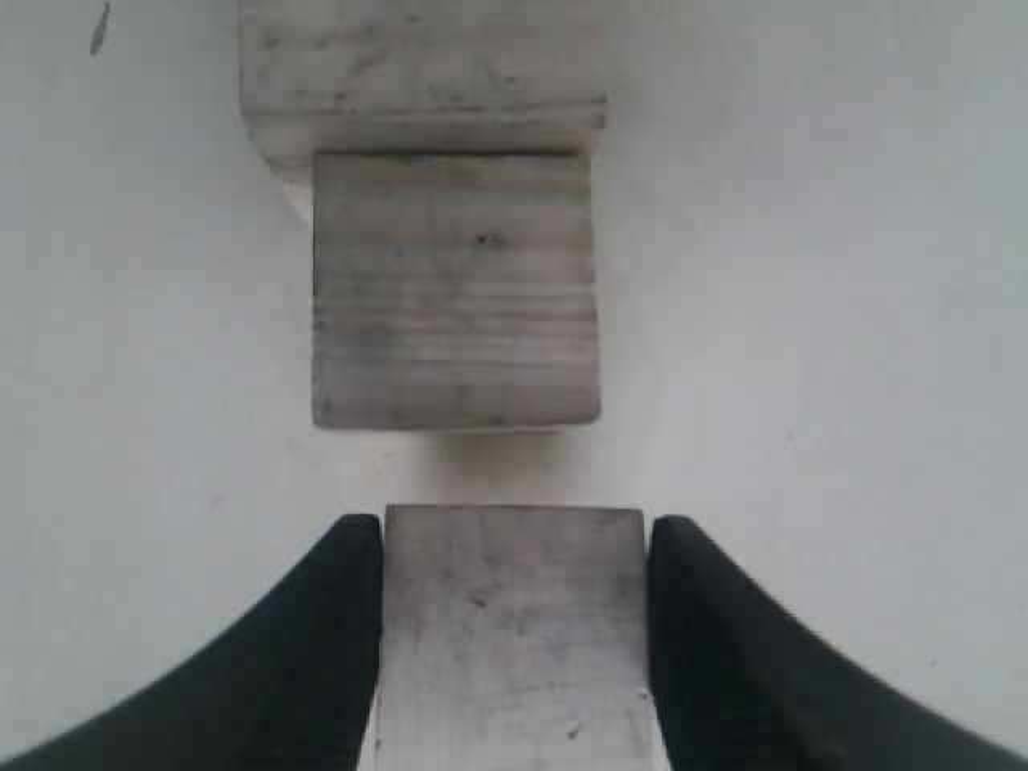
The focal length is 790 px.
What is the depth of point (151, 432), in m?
0.180
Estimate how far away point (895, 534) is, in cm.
19.0
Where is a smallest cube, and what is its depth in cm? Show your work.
Position in the image: (455, 273)
Endpoints: (314, 292), (593, 292)
Span in the image = 593 - 314 = 279 px
Real span: about 4.8 cm
Distance = focal length * real span / span in the image = 790 * 4.8 / 279 = 13.6 cm
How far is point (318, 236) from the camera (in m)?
0.135
